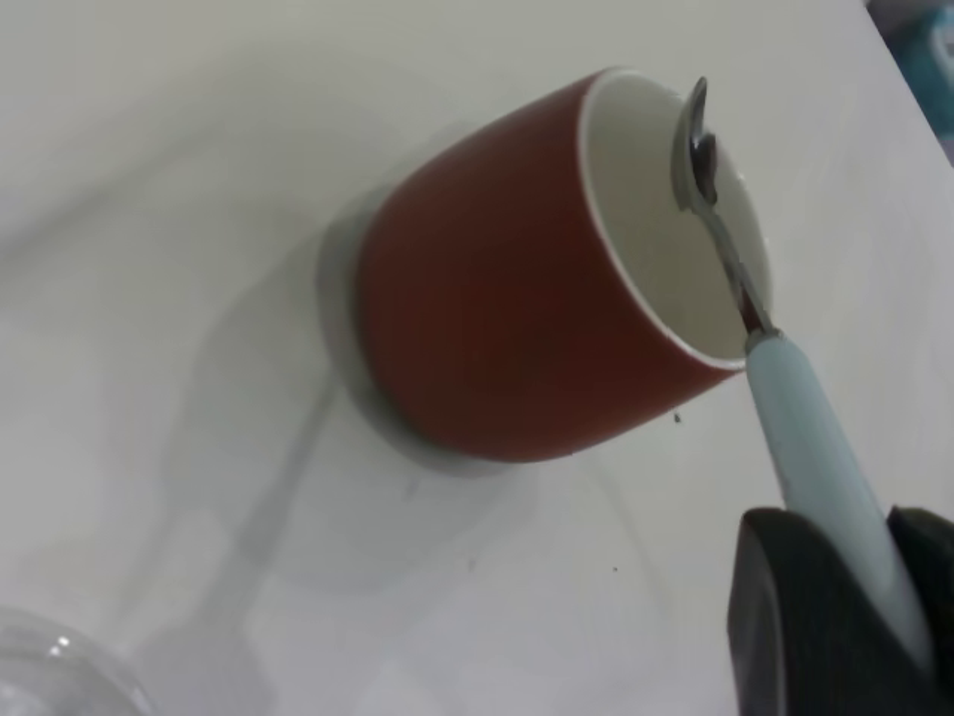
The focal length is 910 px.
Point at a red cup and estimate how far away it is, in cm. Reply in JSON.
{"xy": [544, 306], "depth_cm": 21.5}
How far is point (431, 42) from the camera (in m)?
0.330
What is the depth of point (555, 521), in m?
0.294
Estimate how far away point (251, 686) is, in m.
0.208
